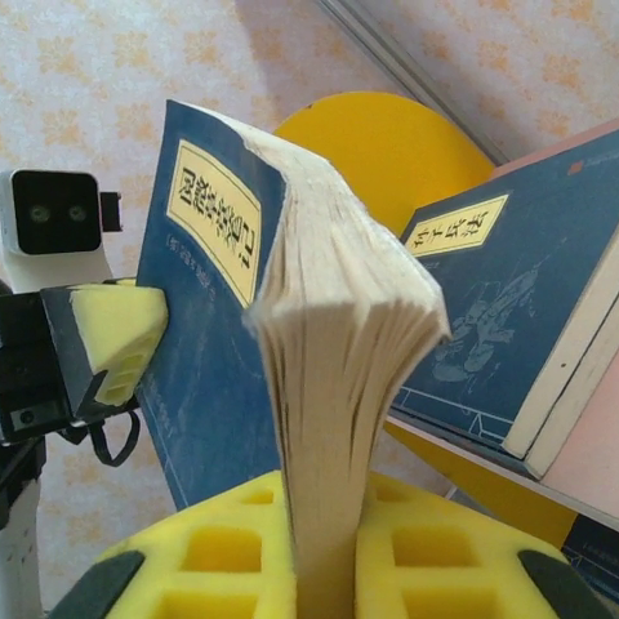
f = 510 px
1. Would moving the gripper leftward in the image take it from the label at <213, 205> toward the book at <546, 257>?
no
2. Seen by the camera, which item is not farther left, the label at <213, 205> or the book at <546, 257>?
the book
